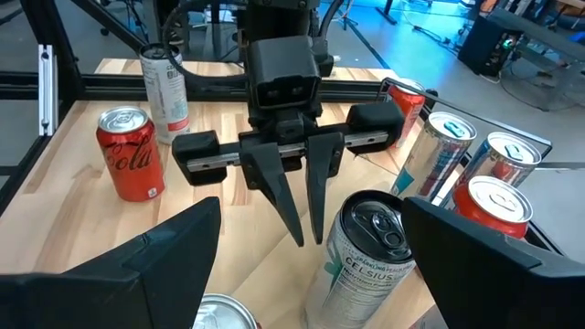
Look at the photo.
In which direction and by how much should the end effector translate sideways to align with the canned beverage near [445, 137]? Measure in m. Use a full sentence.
Measured left/right from the fingertips, the canned beverage near [445, 137] sits 0.152 meters right.
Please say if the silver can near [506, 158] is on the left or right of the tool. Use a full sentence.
In the photo, the silver can near [506, 158] is found to the right of the gripper.
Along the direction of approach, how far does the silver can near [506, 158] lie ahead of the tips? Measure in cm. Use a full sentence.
The approach depth from the fingertips to the silver can near [506, 158] is about 18.1 centimeters.
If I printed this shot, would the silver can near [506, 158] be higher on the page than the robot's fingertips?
Yes.
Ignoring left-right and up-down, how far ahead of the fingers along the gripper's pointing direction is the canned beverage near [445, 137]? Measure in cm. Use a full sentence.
The forward offset of the canned beverage near [445, 137] from the gripper's fingertips along the gripper's axis is 20.5 centimeters.
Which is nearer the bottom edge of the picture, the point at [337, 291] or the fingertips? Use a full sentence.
The point at [337, 291] is nearer the bottom of the picture than the fingertips.
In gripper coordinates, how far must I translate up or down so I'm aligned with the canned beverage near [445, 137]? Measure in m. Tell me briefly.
The gripper should go 0.029 meters down.
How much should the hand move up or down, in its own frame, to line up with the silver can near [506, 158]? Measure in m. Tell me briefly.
The gripper should go 0.044 meters down.
